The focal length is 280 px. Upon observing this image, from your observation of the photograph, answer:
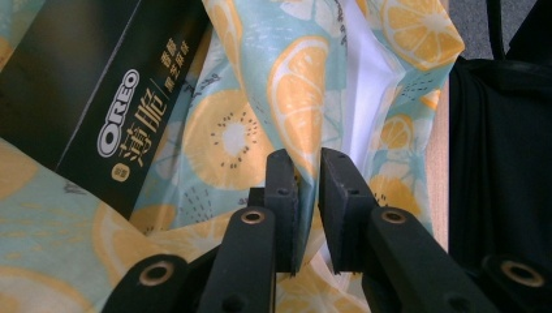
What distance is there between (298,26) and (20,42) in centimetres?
12.5

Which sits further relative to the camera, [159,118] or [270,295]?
[159,118]

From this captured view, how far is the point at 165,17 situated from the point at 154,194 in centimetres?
9.1

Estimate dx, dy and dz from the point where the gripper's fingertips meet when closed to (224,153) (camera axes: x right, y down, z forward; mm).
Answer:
(-35, -9, 26)

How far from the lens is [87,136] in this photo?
11.1 centimetres

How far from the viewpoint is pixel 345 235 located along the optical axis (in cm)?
7.2

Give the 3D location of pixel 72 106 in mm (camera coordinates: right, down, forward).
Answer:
(-80, -20, 110)

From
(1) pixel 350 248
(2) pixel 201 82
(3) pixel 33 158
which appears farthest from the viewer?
(2) pixel 201 82

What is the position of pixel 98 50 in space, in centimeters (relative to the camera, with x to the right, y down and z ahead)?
(-7.5, -4.5, 11.8)

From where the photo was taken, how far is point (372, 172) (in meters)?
0.125

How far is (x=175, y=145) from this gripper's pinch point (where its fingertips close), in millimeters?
81

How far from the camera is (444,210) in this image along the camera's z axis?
14.4cm

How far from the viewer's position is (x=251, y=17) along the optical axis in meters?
0.084

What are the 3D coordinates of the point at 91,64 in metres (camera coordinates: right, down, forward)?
(-0.076, -0.038, 0.116)

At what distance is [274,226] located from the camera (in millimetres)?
64

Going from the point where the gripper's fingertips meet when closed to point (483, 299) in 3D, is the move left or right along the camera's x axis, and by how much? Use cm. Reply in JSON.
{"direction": "right", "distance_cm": 2.3}

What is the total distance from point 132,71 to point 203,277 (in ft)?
0.346

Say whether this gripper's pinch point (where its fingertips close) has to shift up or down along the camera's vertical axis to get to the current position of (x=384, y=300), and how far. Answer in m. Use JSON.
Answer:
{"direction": "down", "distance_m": 0.024}

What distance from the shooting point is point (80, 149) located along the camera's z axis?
10.9cm

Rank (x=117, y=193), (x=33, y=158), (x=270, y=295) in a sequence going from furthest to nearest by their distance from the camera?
(x=117, y=193) → (x=33, y=158) → (x=270, y=295)

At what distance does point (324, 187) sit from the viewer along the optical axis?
0.281ft

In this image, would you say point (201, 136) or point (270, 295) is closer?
point (270, 295)

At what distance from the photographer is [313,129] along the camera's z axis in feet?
0.261

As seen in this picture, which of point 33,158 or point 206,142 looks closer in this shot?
point 33,158

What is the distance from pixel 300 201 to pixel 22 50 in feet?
0.445

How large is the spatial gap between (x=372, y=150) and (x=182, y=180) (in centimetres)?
9.6

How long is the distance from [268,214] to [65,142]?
0.088 meters
